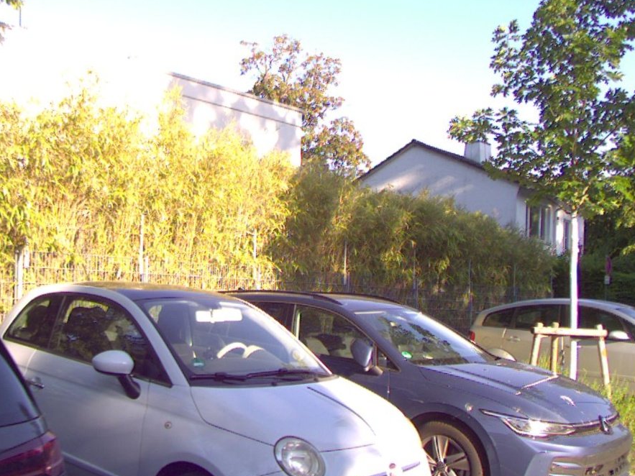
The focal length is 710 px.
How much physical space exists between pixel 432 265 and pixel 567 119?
8.09 metres

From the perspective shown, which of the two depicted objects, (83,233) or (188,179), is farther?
(188,179)

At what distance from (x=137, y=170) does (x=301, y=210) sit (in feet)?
10.7

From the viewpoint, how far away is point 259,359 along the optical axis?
4.31 metres

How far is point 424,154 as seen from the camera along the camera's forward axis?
1293 inches

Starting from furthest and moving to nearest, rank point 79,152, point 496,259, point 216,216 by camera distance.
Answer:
1. point 496,259
2. point 216,216
3. point 79,152

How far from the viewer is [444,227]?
1589cm

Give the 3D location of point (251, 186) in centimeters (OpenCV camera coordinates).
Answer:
(-118, -87, 1256)

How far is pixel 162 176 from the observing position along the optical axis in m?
10.7

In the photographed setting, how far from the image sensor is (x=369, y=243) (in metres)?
14.6

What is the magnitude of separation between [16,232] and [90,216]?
1.20 m

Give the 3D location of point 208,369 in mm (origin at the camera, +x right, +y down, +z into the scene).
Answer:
(-595, 696, 3853)

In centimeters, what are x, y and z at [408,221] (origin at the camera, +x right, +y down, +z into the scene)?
(179, -31, 1526)

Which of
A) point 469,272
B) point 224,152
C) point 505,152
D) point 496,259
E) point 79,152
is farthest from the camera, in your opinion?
point 496,259

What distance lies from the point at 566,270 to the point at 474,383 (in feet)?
69.6

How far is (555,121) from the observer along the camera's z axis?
9754 millimetres

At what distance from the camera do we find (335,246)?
46.2 ft

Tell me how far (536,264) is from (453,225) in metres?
6.09

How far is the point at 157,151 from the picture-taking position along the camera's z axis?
397 inches

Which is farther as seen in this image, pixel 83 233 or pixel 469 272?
pixel 469 272

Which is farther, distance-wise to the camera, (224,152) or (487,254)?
(487,254)

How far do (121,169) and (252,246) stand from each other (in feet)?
10.0

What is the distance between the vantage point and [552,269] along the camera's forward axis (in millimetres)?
25611
